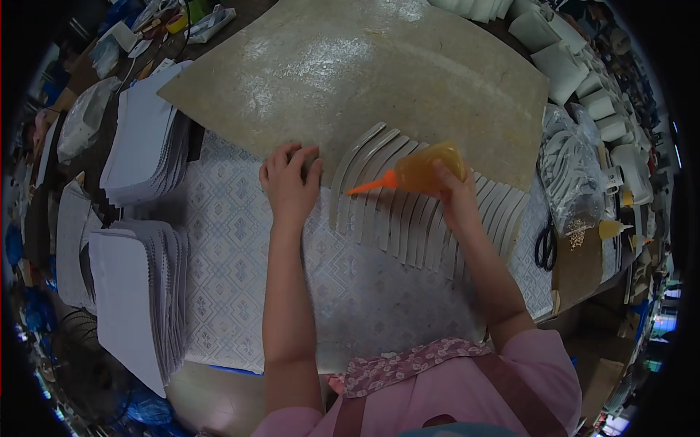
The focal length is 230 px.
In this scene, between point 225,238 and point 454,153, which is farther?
point 225,238

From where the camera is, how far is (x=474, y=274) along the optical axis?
33.3cm

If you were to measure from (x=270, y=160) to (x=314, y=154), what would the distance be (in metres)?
0.08

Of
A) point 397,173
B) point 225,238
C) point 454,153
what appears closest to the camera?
point 454,153

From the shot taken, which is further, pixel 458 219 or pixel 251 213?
pixel 251 213

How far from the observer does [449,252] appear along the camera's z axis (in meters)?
0.38

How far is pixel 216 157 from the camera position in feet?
1.21

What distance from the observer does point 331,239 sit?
1.222 ft

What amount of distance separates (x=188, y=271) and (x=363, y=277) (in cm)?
33.2

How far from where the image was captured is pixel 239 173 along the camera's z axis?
370 millimetres

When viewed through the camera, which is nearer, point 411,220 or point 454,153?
point 454,153

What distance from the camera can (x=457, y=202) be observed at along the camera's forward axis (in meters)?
0.29

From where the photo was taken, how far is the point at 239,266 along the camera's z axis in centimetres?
35.9

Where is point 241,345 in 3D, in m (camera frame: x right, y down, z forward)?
(-0.193, 0.224, 0.345)

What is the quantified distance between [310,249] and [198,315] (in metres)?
0.26

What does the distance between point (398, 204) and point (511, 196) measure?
0.27 m

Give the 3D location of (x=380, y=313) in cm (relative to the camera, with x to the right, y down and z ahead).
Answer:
(6.1, 15.2, 36.5)

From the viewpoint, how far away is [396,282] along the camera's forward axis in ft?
1.22

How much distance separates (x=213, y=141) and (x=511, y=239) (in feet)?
2.15

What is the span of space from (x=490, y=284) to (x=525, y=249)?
192mm

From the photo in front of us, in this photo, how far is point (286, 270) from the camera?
30.9 centimetres

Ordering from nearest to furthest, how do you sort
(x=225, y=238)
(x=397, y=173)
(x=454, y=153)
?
1. (x=454, y=153)
2. (x=397, y=173)
3. (x=225, y=238)

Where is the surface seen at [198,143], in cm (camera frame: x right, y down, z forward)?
(-29.5, -16.7, 36.1)
